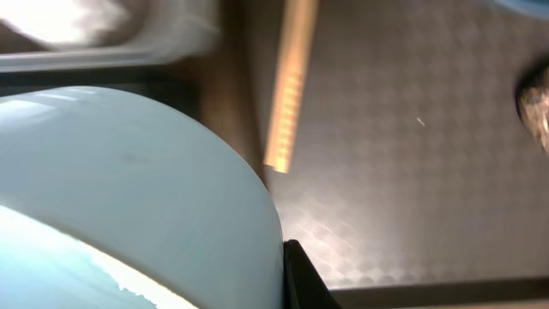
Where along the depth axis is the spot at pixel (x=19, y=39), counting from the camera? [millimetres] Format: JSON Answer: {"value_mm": 192}
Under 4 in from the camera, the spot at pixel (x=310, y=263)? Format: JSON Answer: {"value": true}
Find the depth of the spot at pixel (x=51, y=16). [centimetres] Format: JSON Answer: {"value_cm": 17.1}
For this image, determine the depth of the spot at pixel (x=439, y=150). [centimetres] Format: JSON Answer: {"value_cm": 20.5}
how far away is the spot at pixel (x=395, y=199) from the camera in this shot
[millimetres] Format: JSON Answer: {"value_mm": 217}
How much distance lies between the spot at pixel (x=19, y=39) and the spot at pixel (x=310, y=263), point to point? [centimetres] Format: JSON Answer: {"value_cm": 24.7}
